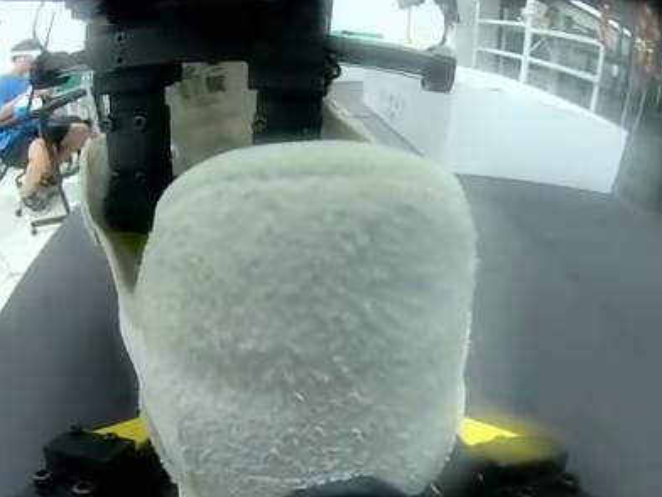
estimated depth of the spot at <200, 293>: 0.056 metres
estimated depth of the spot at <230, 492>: 0.055 metres
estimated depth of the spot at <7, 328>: 0.150 metres
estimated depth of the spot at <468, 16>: 3.875 metres
